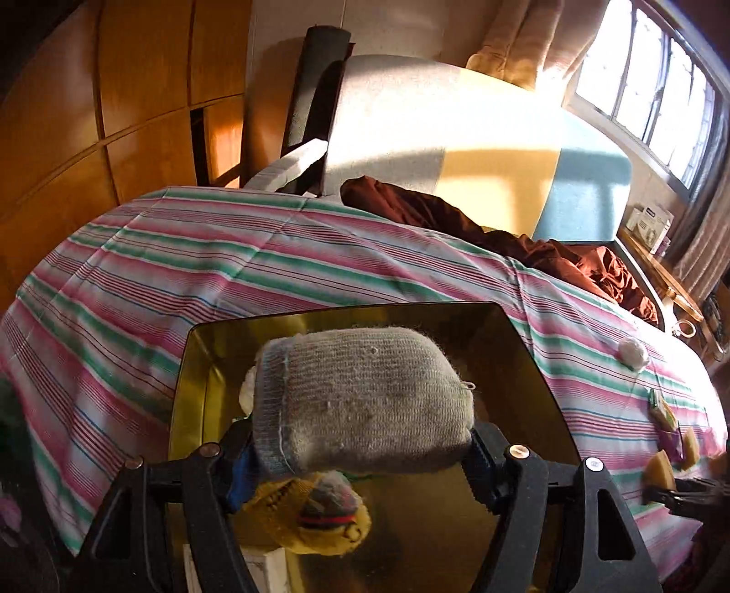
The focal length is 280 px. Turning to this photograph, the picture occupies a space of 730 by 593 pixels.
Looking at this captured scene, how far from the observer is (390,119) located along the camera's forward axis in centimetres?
71.7

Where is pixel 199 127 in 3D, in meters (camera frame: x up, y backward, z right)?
(0.695, -0.708, -0.596)

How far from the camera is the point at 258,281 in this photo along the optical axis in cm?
30.4

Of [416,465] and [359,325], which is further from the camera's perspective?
[359,325]

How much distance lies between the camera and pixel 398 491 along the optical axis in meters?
0.177

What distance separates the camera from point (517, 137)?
650 millimetres

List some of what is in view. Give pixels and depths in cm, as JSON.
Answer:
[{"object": "rolled grey sock", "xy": [360, 402], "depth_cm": 8.4}, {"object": "open gold-lined box", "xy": [524, 365], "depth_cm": 21.4}, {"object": "brown blanket", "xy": [505, 242], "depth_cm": 42.7}]

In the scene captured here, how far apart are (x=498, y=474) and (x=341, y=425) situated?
5.1 centimetres

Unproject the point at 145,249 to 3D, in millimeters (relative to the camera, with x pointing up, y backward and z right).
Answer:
(108, -329, -338)

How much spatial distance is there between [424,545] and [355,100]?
1.028 meters

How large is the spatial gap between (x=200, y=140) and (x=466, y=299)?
41.44 inches

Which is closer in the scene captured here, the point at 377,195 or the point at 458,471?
the point at 458,471

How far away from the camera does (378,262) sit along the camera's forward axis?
34.1 cm

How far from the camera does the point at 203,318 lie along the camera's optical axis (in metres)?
0.260

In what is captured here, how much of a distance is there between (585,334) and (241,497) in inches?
17.40

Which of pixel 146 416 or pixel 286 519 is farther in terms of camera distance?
pixel 146 416

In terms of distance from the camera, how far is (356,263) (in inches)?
13.40

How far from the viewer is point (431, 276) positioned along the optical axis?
341 mm
